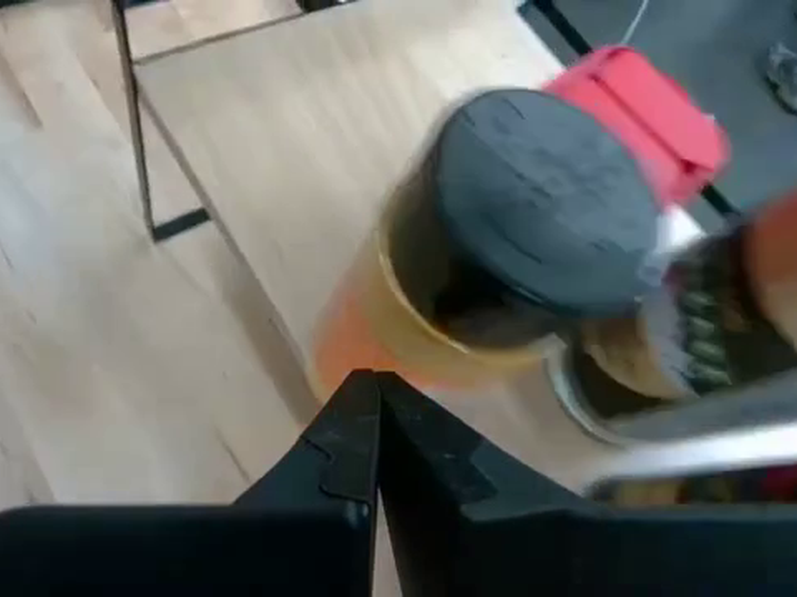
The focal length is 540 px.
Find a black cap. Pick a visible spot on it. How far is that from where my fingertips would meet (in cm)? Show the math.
Where the fingertips would meet: pixel (379, 393), depth ≈ 10.9 cm
Black cap: pixel (553, 151), depth ≈ 9.2 cm
Forward = object depth − fingertip depth = 9.2 − 10.9 = -1.7 cm
Right of the fingertips ≈ 2.8 cm
Down from the fingertips ≈ -4.4 cm
Total distance = √(forward² + right² + down²) = √((-1.7)² + 2.8² + (-4.4)²) = 5.5 cm
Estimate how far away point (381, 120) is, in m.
0.23
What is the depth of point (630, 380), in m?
0.17
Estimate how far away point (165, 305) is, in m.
0.33
